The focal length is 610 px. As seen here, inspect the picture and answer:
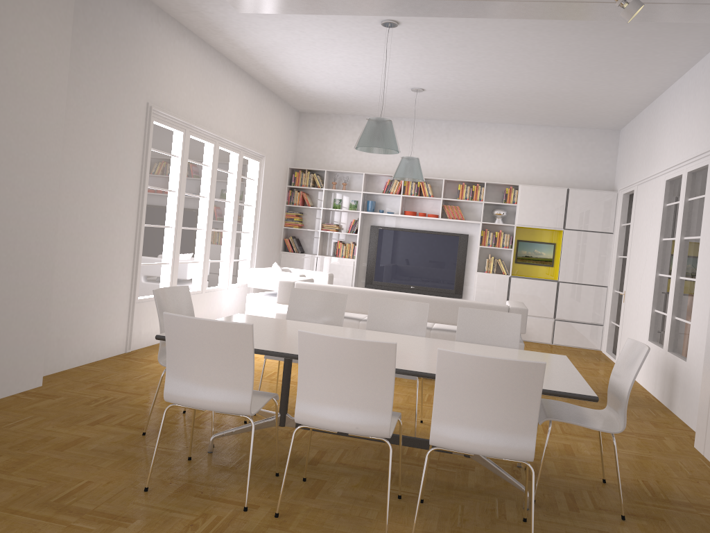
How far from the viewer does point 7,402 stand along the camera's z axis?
14.1 ft

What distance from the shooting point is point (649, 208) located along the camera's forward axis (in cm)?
759

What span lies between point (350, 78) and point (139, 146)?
327cm

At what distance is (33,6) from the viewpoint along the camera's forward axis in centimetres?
431

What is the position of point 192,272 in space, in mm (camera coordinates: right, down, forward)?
(-2007, 232, 7588)

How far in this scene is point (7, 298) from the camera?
435 cm

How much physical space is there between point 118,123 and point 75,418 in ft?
9.27

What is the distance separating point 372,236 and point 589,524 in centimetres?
753

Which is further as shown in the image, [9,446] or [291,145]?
[291,145]

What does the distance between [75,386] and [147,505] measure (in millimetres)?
2257

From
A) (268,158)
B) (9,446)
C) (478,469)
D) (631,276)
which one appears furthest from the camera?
(268,158)

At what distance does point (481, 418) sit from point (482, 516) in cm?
76

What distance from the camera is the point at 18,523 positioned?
2689 mm

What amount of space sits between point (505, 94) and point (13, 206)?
6208 mm

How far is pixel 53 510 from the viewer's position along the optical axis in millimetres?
2835

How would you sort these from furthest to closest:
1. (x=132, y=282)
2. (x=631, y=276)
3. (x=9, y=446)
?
(x=631, y=276) → (x=132, y=282) → (x=9, y=446)

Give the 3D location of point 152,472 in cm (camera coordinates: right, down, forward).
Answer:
(-111, 120, 336)

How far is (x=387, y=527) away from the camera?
113 inches

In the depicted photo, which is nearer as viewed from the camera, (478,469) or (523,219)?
(478,469)

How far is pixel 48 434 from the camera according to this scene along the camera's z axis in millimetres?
3772

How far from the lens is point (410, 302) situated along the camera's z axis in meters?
4.87

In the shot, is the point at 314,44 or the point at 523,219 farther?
the point at 523,219

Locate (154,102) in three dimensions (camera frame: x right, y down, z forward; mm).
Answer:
(-2046, -1545, 6286)
